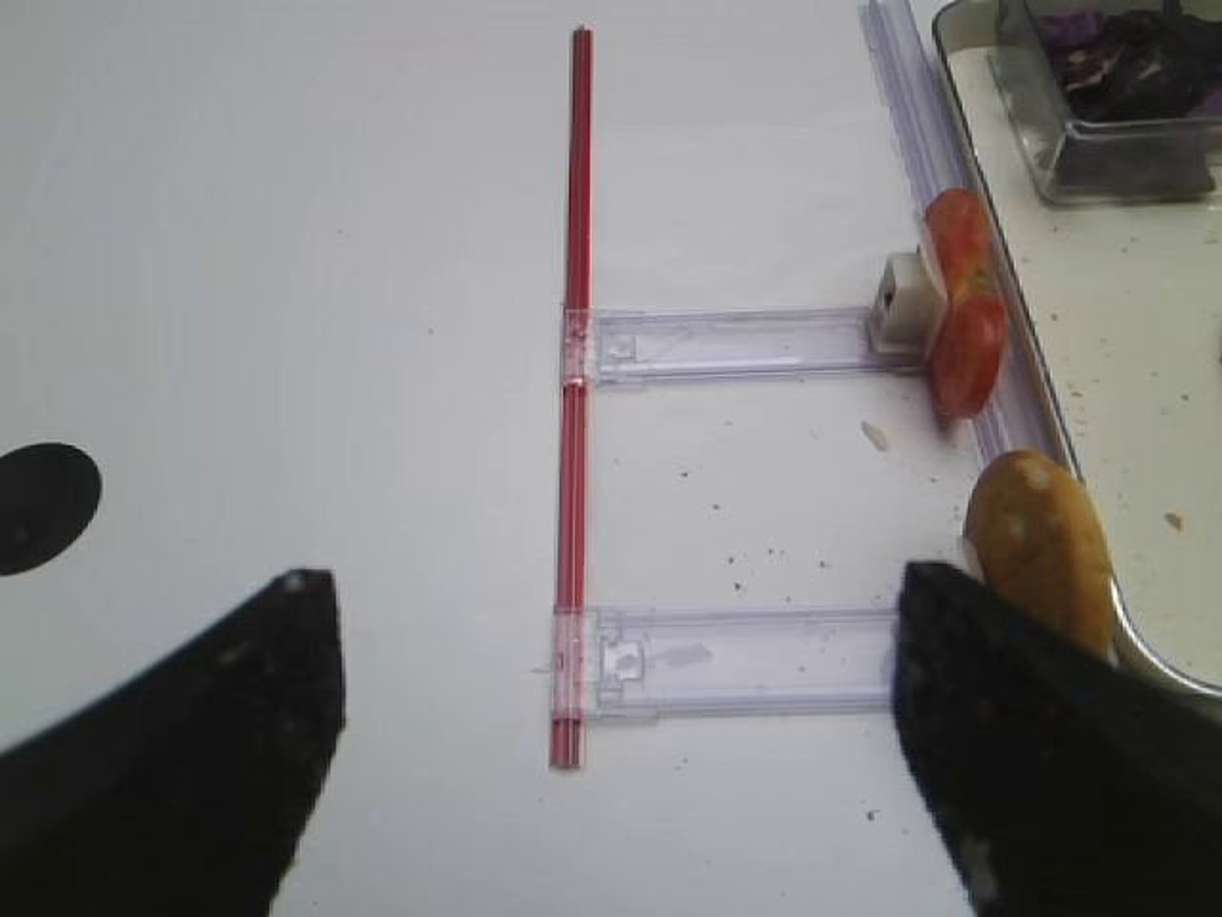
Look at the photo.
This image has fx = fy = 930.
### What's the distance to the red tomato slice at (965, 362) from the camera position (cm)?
35 cm.

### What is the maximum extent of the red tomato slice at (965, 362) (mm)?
49 mm.

